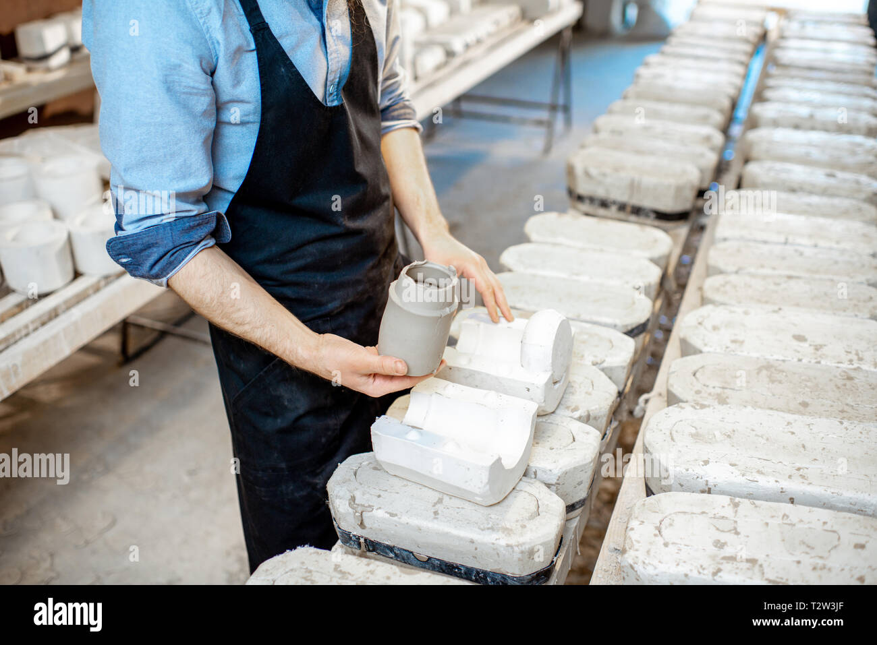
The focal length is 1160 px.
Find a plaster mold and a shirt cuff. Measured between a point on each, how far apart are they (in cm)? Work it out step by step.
Plaster mold: pixel (446, 523), depth ≈ 147.7 cm
Shirt cuff: pixel (167, 245), depth ≈ 153.4 cm
Difference across the image ≈ 51.5 cm
Depth difference = 153.4 − 147.7 = 5.7 cm
Straight-line distance = √(difference across the image² + depth difference²) = √(51.5² + 5.7²) = 51.8 cm
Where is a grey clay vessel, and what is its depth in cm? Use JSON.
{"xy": [419, 315], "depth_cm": 149.8}
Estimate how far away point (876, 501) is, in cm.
149.0
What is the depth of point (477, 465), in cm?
145.2
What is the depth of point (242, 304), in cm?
159.6
